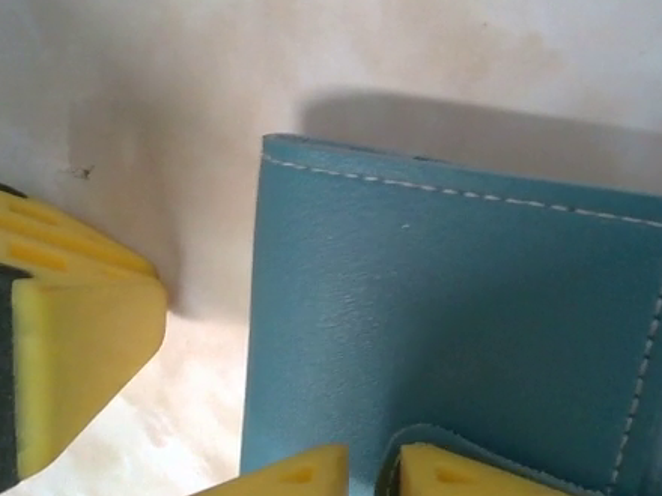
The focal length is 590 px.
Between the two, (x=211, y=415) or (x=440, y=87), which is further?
(x=211, y=415)

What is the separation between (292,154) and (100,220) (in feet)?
0.229

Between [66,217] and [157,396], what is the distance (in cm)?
4.7

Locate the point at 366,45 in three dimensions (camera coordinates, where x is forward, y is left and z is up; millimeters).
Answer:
(102, -6, 35)

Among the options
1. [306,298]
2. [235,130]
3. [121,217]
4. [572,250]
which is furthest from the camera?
[121,217]

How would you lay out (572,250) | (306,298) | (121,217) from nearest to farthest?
1. (572,250)
2. (306,298)
3. (121,217)

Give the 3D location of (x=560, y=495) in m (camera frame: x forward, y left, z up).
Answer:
(0.071, -0.028, -0.030)

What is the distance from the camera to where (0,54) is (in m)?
0.148

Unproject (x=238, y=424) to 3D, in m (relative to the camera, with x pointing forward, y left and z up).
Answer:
(0.134, 0.021, -0.040)

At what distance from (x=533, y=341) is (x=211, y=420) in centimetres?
8.5

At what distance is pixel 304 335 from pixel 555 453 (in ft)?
0.138

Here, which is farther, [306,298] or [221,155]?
[221,155]

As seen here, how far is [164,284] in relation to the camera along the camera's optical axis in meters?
0.136

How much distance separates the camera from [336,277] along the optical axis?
9.2 cm

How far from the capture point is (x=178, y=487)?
148 millimetres

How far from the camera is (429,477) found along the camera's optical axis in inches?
3.02

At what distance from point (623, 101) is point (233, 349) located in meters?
0.090

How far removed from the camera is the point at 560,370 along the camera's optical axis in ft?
0.256

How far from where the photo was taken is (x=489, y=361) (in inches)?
3.27

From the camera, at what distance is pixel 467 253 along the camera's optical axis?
82 mm

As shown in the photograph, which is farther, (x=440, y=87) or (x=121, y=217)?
(x=121, y=217)

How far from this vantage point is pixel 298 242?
9.4 cm
